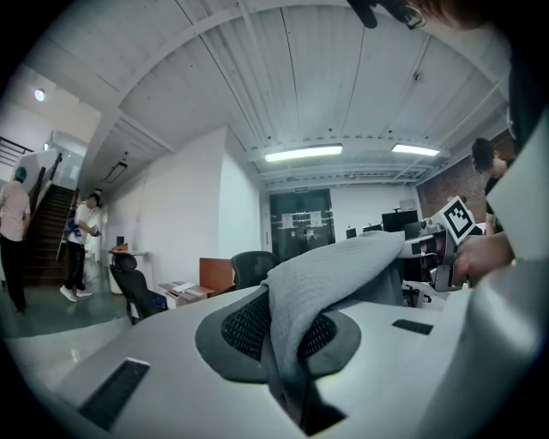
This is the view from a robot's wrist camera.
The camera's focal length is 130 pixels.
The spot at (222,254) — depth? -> About 55.5 in.
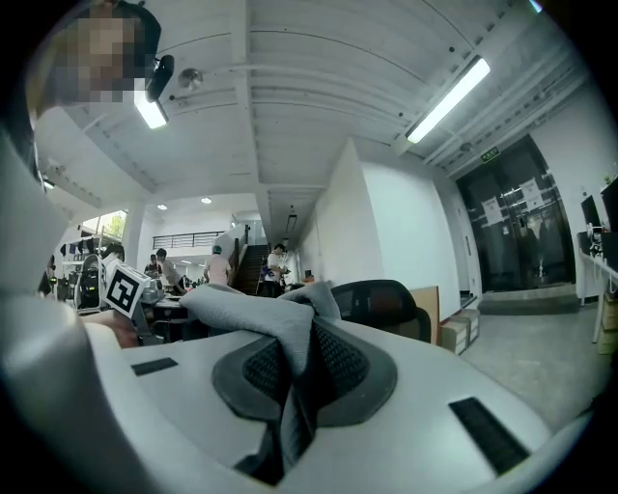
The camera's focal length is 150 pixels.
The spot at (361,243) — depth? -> About 66.1 in.
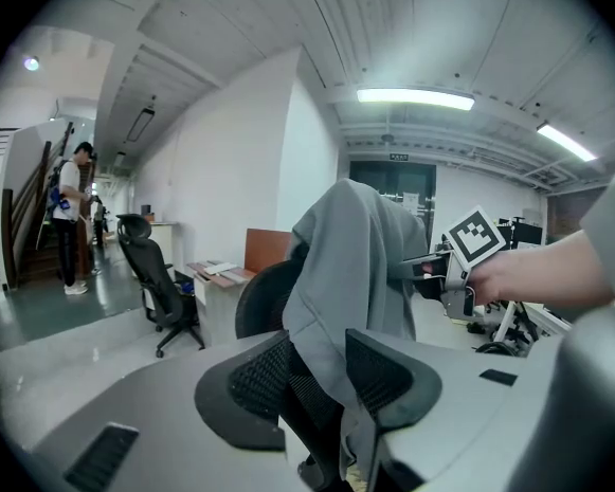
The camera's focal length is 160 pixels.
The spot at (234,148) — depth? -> About 51.5 in.
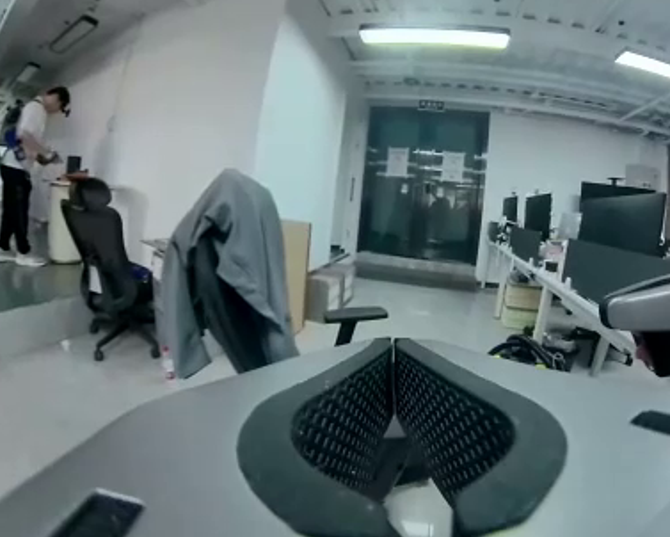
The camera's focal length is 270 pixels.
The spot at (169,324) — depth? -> About 24.2 in.
